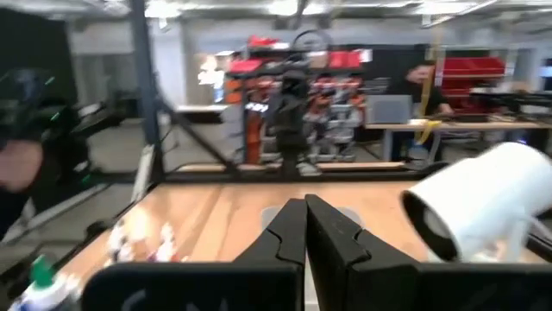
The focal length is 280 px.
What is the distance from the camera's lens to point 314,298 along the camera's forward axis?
0.34 m

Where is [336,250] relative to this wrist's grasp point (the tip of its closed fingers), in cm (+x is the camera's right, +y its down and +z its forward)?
(0.3, 0.4, -4.3)

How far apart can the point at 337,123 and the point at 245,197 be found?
1.74 m

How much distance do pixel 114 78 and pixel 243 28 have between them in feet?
7.25

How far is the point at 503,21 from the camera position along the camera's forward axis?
13.716 feet

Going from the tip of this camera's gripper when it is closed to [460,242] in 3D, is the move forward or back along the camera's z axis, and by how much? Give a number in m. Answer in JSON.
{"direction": "forward", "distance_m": 0.202}

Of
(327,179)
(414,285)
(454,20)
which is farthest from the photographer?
(454,20)

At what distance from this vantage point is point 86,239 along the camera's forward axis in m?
0.49

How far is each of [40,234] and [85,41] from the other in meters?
3.41

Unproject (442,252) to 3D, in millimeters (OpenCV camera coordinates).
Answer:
(217, 125, 364)

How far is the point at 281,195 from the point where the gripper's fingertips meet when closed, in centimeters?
56.6

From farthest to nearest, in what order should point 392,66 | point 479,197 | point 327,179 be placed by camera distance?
point 392,66, point 327,179, point 479,197

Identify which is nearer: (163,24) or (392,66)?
(392,66)

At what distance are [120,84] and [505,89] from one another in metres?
5.55

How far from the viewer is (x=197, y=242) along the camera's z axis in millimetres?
477

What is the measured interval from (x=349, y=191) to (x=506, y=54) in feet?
16.86

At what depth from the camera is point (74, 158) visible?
0.75 metres

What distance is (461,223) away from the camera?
0.31m

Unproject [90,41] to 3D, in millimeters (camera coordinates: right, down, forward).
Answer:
(-2870, -1782, 4267)

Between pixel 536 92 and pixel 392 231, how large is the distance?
372.1cm

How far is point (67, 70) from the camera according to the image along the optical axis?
269.1cm

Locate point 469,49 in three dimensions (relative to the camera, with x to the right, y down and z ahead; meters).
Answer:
(2.961, -1.655, 4.280)

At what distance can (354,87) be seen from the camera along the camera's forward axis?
7.335ft

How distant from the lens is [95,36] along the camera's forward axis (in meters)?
4.26

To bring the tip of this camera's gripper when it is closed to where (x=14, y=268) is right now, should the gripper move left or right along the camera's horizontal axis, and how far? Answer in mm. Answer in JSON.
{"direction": "left", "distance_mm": 333}

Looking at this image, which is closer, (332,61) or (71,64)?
(332,61)

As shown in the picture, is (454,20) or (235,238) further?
(454,20)
